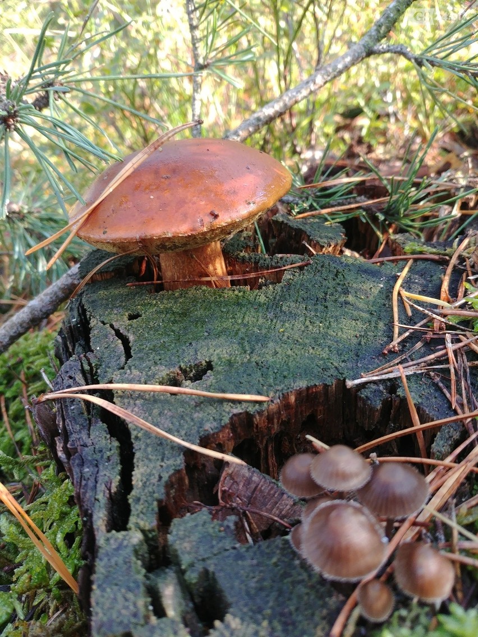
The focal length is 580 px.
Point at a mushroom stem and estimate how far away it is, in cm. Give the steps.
Position in the image: (193, 267)
Edges: (161, 271), (225, 263)
Apparent size = √((225 - 161)² + (271 - 263)²) = 64 px
Real size ≈ 2.2 cm
Depth = focal length · real size / apparent size = 580 · 2.2 / 64 = 19.9 cm
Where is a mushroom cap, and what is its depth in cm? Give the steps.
Position in the image: (183, 197)
Edges: (72, 218), (288, 171)
Apparent size = √((288 - 72)² + (218 - 171)²) = 221 px
Real size ≈ 6.5 cm
Depth = focal length · real size / apparent size = 580 · 6.5 / 221 = 17.1 cm
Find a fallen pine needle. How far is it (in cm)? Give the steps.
Position in the image: (155, 388)
Edges: (42, 394), (268, 398)
Apparent size = √((268 - 42)² + (398 - 394)²) = 226 px
Real size ≈ 5.9 cm
Depth = focal length · real size / apparent size = 580 · 5.9 / 226 = 15.1 cm
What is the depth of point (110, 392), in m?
0.16
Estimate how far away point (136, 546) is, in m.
0.12
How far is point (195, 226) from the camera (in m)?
0.16
